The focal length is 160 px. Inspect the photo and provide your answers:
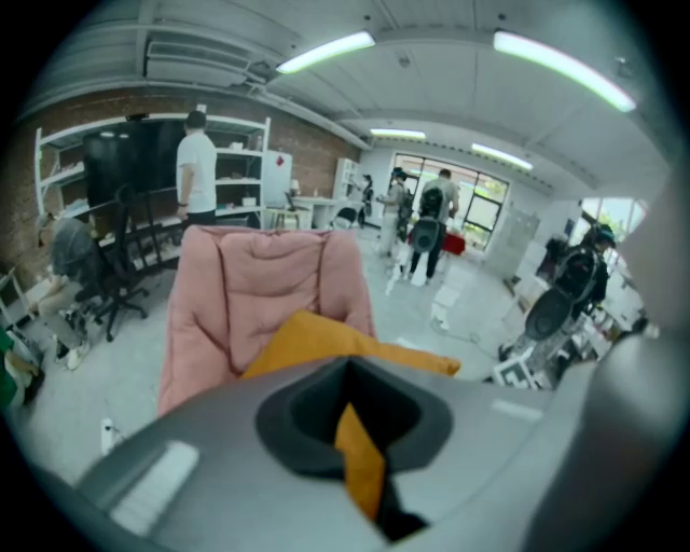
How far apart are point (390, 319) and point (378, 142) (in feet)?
17.57

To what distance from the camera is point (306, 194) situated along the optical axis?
3638 millimetres

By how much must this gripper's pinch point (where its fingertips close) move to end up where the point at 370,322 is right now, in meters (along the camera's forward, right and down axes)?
(0.396, 0.068, 0.096)

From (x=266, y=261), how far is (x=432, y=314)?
5.805 ft

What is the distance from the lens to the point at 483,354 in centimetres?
121.6

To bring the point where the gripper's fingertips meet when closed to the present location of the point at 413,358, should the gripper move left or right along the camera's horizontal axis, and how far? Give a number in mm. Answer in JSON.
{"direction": "right", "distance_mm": 132}

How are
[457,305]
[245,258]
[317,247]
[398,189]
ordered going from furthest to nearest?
[398,189] → [457,305] → [317,247] → [245,258]

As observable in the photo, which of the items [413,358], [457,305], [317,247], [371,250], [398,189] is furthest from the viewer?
[371,250]

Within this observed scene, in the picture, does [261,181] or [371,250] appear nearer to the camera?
[261,181]

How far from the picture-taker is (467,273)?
3010mm

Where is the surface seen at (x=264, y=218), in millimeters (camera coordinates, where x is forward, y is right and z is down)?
(2400, -1335, -949)

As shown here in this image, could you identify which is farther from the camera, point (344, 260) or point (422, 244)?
point (422, 244)

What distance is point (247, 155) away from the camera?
1.96 metres

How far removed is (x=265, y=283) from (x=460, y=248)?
8.564ft

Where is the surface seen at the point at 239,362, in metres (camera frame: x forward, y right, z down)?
(0.458, -0.365, 0.297)

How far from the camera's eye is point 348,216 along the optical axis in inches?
88.13

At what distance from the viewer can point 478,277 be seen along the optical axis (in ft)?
9.50

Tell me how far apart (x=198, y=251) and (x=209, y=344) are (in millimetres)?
298

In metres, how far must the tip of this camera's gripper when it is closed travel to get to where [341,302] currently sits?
0.44

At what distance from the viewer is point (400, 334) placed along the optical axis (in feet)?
4.50

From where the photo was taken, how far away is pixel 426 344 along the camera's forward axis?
1.29 metres

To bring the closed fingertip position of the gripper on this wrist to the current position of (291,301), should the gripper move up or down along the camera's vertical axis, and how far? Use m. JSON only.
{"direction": "down", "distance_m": 0.040}

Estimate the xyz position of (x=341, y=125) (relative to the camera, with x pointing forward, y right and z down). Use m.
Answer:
(3.352, -0.140, -3.974)

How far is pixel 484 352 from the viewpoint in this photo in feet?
4.06

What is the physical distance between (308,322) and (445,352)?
136.8cm

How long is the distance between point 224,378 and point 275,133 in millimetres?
3764

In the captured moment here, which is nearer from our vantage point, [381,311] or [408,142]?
[381,311]
